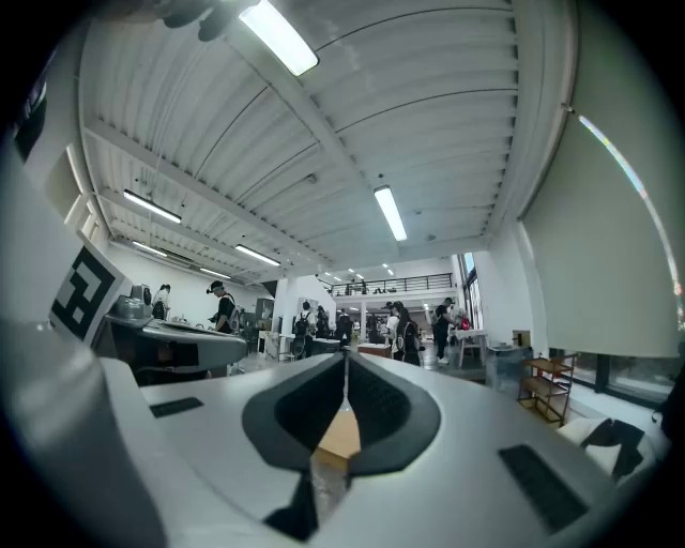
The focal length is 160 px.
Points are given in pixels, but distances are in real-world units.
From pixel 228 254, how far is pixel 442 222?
481.3 cm

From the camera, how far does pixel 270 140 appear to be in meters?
1.281

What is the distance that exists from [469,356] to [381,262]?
126.02 inches

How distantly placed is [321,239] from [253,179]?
1720mm

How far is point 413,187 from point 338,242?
1.855 meters

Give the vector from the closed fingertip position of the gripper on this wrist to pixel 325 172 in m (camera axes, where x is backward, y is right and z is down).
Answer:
(-1.616, -0.233, -1.274)

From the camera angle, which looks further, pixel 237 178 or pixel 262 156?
pixel 237 178

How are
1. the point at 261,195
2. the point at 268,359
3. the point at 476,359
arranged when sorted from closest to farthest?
1. the point at 261,195
2. the point at 476,359
3. the point at 268,359

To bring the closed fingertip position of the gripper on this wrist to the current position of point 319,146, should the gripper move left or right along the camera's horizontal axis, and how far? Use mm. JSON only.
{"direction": "left", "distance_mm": 266}

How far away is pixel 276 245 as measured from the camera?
354.6 centimetres

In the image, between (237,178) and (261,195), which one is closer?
(237,178)

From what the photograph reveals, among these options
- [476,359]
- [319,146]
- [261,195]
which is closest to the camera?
[319,146]

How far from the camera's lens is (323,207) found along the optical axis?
231.0 cm

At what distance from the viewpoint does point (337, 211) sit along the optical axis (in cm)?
240.8

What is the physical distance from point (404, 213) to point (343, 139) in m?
1.462

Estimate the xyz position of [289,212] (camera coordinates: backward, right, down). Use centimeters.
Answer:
(-243.0, -91.1, -102.1)

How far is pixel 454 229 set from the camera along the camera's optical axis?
2.643 meters

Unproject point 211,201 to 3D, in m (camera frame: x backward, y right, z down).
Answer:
(-1.847, -1.974, -1.087)

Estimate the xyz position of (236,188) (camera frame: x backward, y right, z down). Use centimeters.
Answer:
(-186.7, -155.3, -122.8)

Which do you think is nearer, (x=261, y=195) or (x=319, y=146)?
(x=319, y=146)

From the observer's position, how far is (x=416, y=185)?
71.98 inches

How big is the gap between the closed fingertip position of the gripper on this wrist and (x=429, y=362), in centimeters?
416.9

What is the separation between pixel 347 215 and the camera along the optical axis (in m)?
2.504

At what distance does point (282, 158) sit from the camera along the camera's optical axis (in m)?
1.508

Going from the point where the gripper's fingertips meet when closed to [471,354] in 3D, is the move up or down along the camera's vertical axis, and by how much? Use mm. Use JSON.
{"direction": "down", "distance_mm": 1894}

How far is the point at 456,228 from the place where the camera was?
102.02 inches

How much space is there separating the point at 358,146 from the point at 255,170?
1250mm
